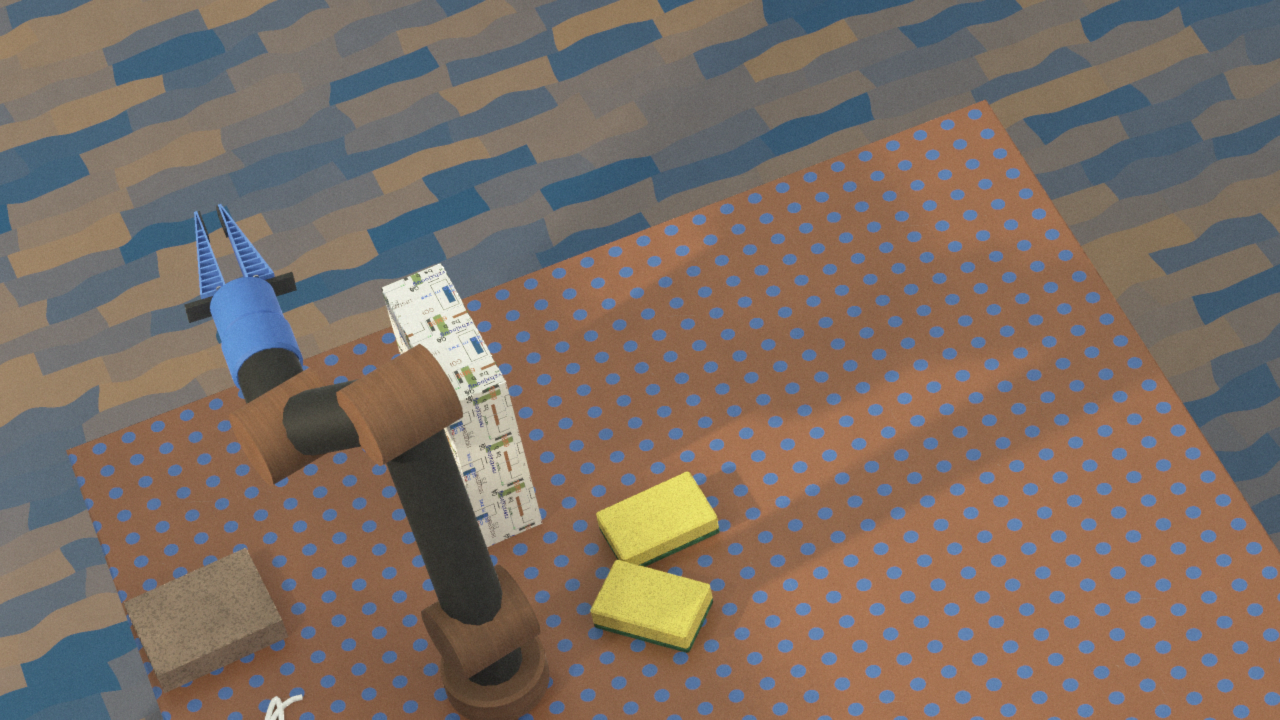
Q1. What's the physical length of the sponge at pixel 652,606? Report lengths in m. Number only.
A1. 0.10

Q2. Not the length, the width: how wide is the sponge at pixel 652,606? Report lengths in m. Number only.
A2. 0.07

